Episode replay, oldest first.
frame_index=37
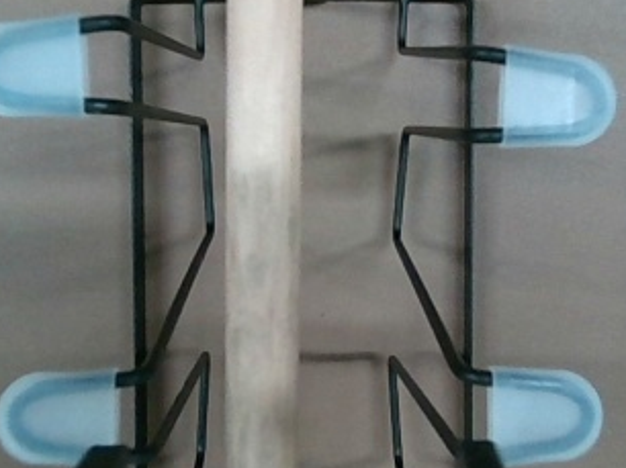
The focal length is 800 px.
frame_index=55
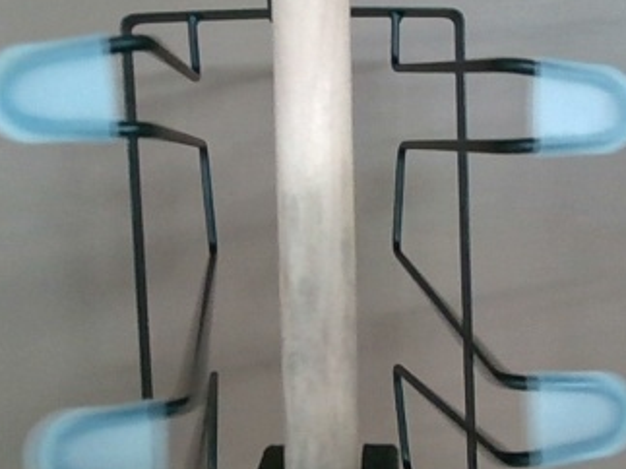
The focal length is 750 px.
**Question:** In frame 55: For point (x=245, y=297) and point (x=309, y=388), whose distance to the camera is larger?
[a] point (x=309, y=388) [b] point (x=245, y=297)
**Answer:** [b]

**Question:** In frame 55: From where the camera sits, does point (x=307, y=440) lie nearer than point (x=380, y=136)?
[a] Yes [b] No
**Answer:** [a]

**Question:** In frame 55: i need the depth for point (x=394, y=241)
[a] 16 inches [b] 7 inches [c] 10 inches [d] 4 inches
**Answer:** [a]

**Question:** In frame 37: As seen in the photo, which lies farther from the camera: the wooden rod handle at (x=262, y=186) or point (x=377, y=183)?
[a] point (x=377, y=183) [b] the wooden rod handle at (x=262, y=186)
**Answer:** [a]

